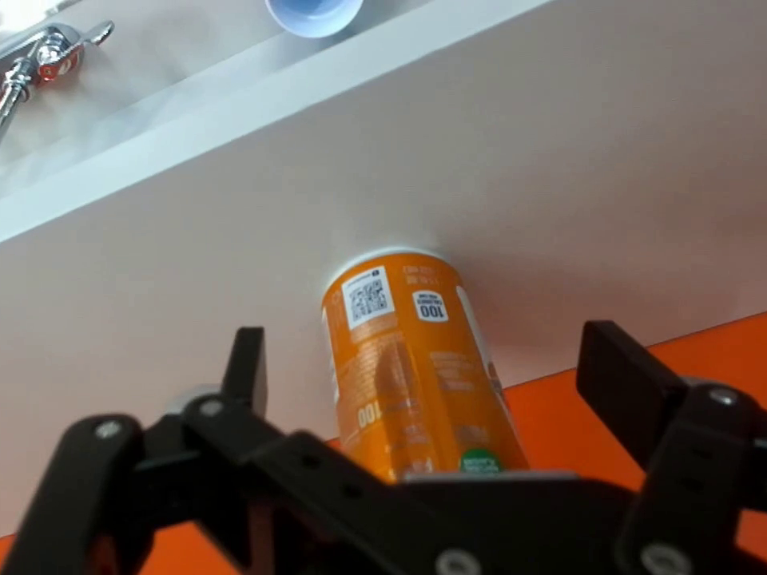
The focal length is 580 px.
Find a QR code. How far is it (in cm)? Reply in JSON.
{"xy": [366, 290], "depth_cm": 20.9}
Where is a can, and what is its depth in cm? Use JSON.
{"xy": [423, 416], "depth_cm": 17.5}
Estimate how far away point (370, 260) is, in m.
0.215
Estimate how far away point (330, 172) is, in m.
0.185
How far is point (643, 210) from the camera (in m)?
0.214
